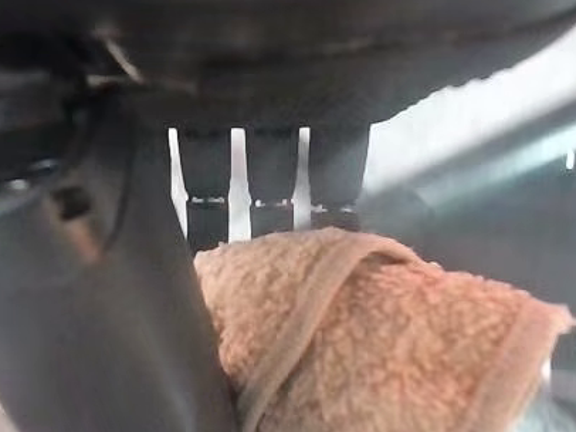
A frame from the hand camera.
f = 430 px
Depth-wise, how much farther is the point at <549, 397> than the point at <447, 316>?
The range offset of the point at <549, 397> beyond the point at <447, 316> is 8.2 centimeters.
Compute the norm of the vector from the point at <549, 397> to the point at <300, 262>.
The distance of the point at <549, 397> from the point at <300, 262> is about 12.3 centimeters.
The point at <6, 74> is how far from the camera?
The image puts the point at <6, 74> at a depth of 4.7 centimeters.
Guess how far the point at <481, 407> is from the lens.
The camera's distance to the point at <481, 407> comes out to 6.5 centimeters.
Estimate the camera's range to the point at <156, 107>.
The camera's distance to the point at <156, 107> comes out to 6.0 centimeters.
